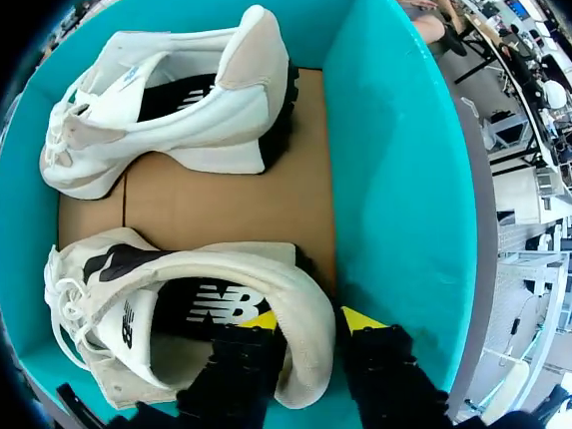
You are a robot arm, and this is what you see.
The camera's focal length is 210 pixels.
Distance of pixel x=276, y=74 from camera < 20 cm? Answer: Yep
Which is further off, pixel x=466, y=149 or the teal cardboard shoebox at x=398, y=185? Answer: teal cardboard shoebox at x=398, y=185
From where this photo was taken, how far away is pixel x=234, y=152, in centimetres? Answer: 15.0
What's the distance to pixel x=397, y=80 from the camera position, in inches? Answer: 3.2
